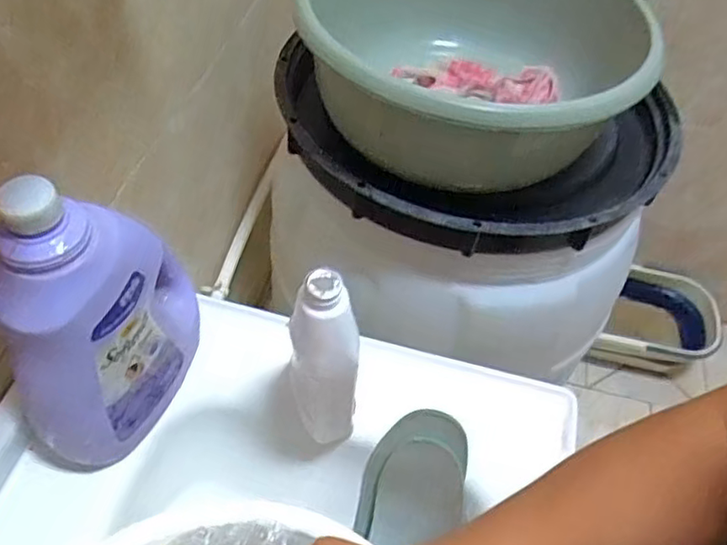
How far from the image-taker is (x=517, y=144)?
2.213ft

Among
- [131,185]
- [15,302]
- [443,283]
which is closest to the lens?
[15,302]

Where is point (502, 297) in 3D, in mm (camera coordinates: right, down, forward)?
(173, 31, 774)

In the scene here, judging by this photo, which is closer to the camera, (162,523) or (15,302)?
(15,302)

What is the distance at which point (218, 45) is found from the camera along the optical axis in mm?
807

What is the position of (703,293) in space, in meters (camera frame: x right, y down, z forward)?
(0.899, 0.055, 1.648)

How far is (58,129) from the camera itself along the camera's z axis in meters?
0.529

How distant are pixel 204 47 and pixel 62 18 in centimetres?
28.4

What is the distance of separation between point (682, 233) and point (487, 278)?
101.8 cm

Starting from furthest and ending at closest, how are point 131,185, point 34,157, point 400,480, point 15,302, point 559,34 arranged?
point 559,34
point 131,185
point 400,480
point 34,157
point 15,302

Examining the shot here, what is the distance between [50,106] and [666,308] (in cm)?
161.5

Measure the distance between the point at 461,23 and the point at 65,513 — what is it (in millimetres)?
865

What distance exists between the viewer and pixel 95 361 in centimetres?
44.1

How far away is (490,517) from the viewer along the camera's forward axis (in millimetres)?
376

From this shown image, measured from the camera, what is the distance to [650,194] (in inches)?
28.78

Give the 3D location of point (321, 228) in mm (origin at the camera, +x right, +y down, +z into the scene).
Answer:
(-55, -57, 802)

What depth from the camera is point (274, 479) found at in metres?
0.615

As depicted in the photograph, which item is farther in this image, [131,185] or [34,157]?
[131,185]

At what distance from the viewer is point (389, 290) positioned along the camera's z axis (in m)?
0.783

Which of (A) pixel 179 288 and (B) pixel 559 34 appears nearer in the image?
(A) pixel 179 288

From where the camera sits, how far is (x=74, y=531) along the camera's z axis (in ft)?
1.779

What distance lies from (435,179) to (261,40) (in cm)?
38.5

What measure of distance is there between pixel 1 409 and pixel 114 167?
0.249 meters
